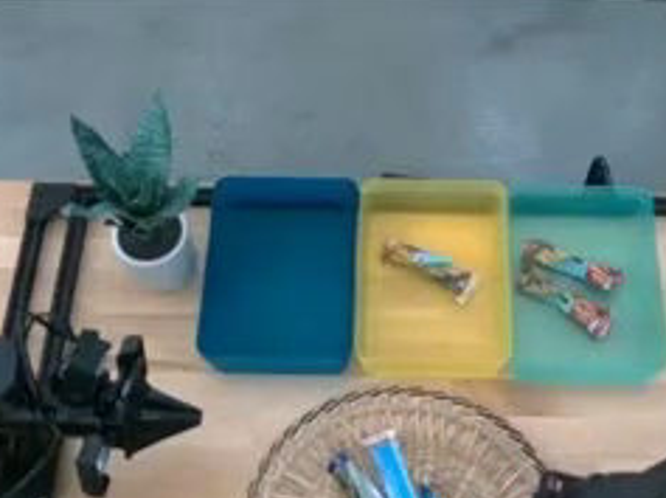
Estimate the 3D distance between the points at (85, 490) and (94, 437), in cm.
5.1
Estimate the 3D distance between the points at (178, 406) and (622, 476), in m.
0.431
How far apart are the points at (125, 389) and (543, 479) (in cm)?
44.0
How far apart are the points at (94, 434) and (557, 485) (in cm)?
46.3
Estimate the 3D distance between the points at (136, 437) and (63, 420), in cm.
7.0
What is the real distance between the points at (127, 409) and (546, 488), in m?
0.429
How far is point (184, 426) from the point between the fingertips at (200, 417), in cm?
1.8
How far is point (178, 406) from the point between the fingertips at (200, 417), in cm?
2.5
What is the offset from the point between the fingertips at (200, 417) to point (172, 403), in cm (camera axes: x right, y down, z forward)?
-2.8, -1.4, -0.2
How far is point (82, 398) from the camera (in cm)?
84.7
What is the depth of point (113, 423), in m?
0.850
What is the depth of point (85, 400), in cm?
85.1
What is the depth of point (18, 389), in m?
0.825
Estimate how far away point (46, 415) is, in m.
0.862
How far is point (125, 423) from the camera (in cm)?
85.2
